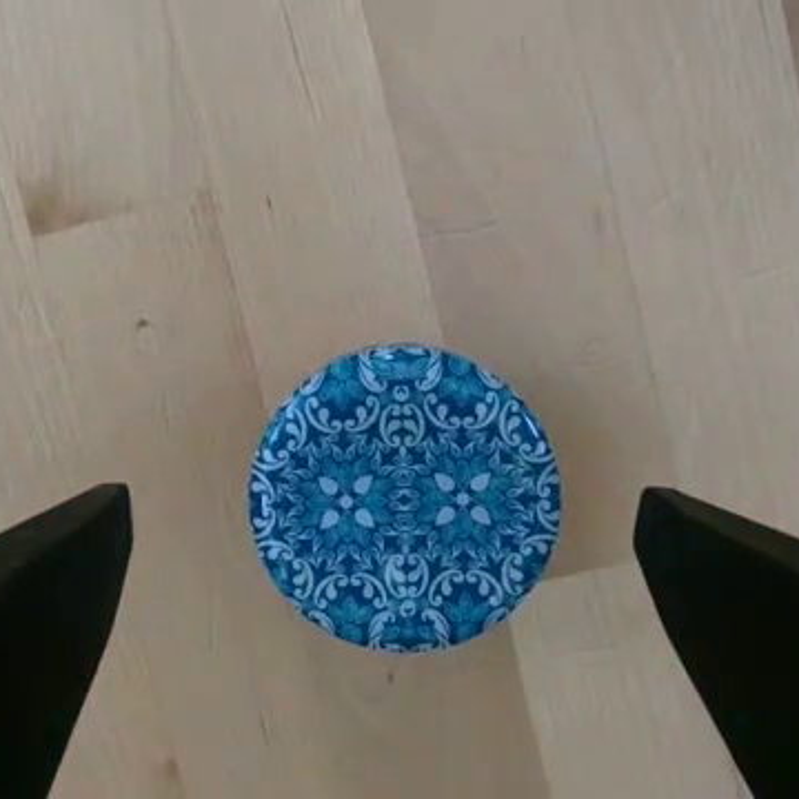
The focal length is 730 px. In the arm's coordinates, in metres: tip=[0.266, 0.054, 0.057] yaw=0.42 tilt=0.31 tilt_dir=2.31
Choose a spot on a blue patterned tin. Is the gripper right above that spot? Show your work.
Blue patterned tin: pixel (407, 493)
Spot straight below the gripper: (397, 485)
Gap right in the picture: about 0.002 m
Gap up in the picture: about -0.002 m
Picture right, in the arm's axes = (cos(yaw), sin(yaw)) = (cos(0.42), sin(0.42)) = (0.913, 0.408)
Picture up, in the arm's axes = (-sin(yaw), cos(yaw)) = (-0.408, 0.913)
Move = gap right * picture right + gap up * picture up = 0.002 * (0.913, 0.408) + (-0.002) * (-0.408, 0.913) = (0.003, -0.001) m
New position = tip + move = (0.266, 0.054) + (0.003, -0.001) = (0.269, 0.053) m
Distance to move = sqrt(0.003^2 + (-0.001)^2) = 0.003 m
Lined up (within 0.02 m)? 0.003 < 0.02, so yes
